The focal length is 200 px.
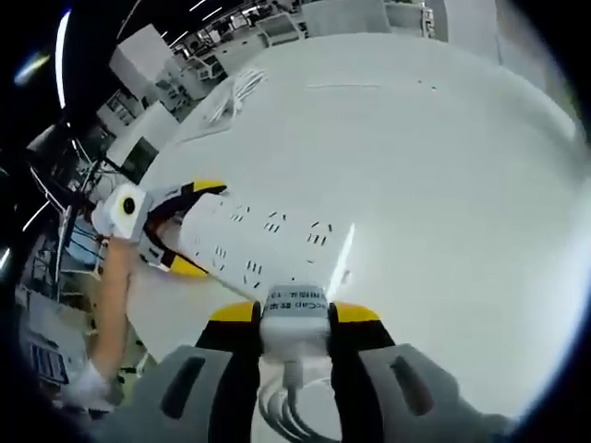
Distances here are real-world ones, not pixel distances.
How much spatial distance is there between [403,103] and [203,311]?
419 mm

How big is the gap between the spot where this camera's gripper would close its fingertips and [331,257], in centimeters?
3.8

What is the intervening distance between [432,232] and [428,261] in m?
0.030

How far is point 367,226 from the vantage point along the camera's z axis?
0.183 m

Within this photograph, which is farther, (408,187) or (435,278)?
(408,187)

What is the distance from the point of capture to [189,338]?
191 millimetres

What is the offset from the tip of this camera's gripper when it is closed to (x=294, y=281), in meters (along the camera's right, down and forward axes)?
(-0.012, -0.005, 0.025)

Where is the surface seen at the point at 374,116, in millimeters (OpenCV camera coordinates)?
(119, -154, 244)

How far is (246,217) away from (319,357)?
153mm

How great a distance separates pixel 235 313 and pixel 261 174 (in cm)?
20.5

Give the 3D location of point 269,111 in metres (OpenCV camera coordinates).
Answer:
(-0.050, -0.213, 0.339)

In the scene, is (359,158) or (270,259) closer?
(270,259)

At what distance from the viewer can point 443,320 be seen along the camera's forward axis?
11.8 centimetres

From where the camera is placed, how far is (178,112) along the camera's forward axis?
307.9 cm

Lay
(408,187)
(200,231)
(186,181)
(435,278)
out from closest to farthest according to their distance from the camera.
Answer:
(435,278)
(408,187)
(200,231)
(186,181)

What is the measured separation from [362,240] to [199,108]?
2.163 feet

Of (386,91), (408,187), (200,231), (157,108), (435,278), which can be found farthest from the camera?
(157,108)

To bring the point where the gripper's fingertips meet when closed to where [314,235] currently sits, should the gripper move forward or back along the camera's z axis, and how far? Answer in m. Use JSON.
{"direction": "forward", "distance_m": 0.038}

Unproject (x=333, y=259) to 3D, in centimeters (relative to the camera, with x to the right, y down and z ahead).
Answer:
(3.1, 3.2, 14.9)

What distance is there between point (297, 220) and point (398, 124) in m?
0.204

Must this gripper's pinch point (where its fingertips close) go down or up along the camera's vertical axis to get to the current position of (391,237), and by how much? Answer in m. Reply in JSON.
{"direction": "up", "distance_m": 0.038}

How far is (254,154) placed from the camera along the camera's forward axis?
289mm

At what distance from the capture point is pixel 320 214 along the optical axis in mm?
206

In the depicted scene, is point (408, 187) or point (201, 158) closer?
point (408, 187)

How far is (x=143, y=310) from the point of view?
23.8 cm

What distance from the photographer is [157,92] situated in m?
2.635

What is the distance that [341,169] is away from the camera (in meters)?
0.222
